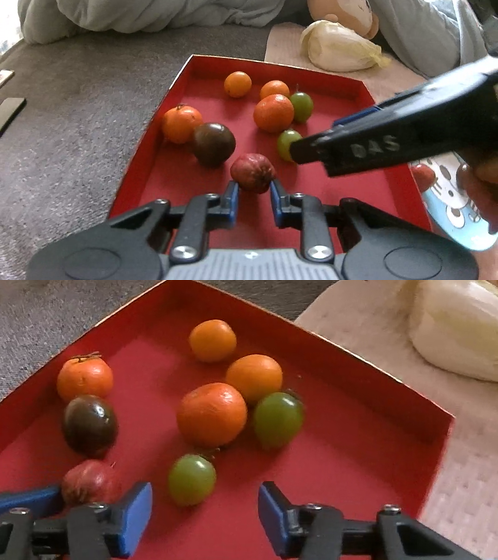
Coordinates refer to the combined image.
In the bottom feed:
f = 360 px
Width-wise, the small green fruit at x=192, y=479 comes in at 2.6 cm.
